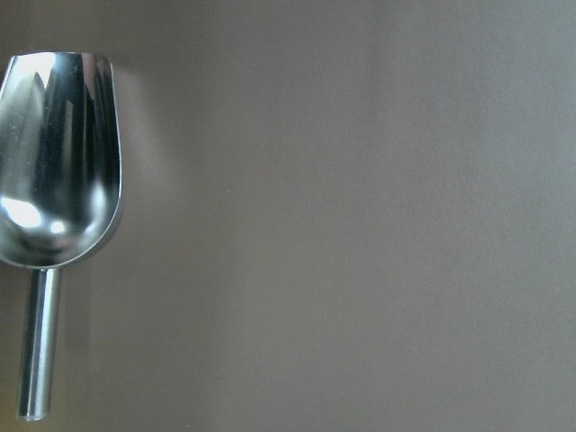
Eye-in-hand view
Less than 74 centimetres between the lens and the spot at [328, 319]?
yes
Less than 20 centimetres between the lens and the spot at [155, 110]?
no
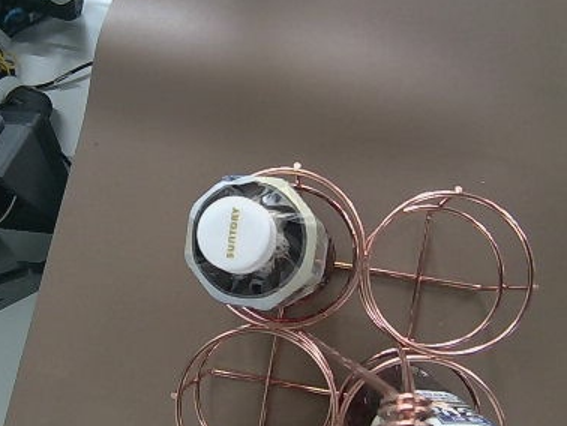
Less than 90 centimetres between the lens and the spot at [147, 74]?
yes
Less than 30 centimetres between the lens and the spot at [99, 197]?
no
